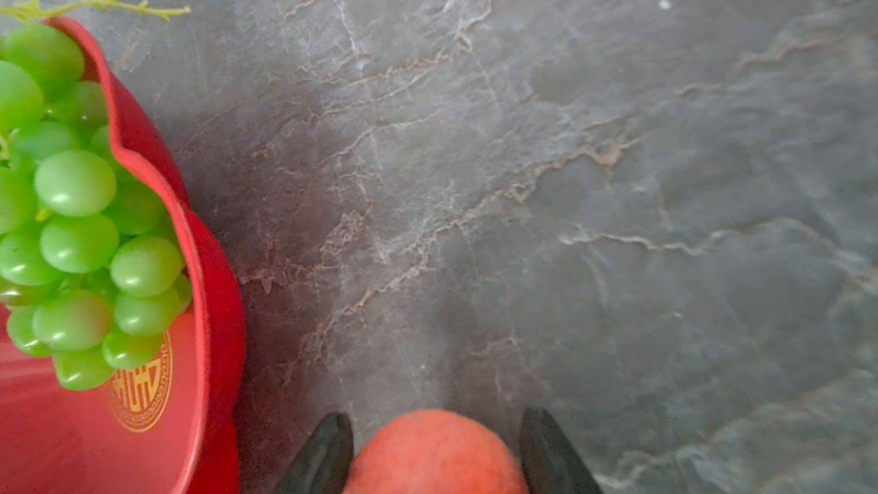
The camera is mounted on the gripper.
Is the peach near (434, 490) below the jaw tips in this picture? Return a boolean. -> True
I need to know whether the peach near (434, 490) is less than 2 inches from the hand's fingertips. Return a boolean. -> True
